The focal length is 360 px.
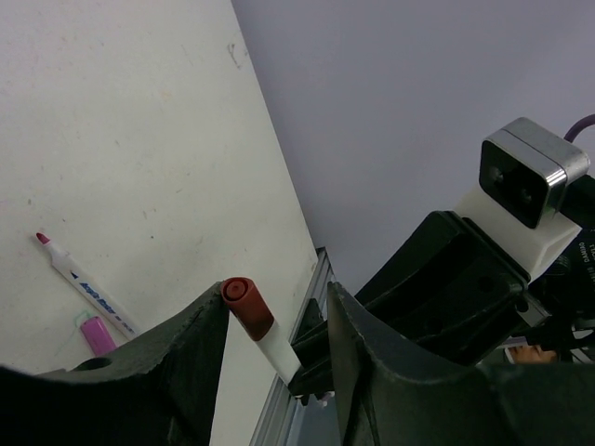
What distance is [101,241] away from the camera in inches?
10.59

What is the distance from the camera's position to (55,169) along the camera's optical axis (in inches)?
9.70

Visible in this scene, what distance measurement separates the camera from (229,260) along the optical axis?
0.443m

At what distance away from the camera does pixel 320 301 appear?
0.735 m

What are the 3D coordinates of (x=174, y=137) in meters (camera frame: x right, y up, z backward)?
(-0.140, 0.095, -0.390)

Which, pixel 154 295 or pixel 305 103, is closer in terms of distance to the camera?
pixel 154 295

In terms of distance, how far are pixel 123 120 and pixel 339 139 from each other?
1.676 feet

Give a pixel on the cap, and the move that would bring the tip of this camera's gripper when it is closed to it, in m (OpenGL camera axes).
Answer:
[245, 307], offset (-0.013, -0.005, 0.015)

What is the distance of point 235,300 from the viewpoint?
130 mm

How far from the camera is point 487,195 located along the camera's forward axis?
0.668 feet

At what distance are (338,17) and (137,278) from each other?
62.1cm

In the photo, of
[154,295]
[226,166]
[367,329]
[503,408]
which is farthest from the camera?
[226,166]

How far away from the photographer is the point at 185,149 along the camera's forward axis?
408 millimetres

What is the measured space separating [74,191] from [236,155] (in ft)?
0.974

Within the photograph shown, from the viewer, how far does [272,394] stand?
0.464m

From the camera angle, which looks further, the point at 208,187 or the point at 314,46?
the point at 314,46

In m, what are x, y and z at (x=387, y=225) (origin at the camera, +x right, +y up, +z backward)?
(0.188, 0.001, -0.814)

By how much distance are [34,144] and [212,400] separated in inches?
8.84
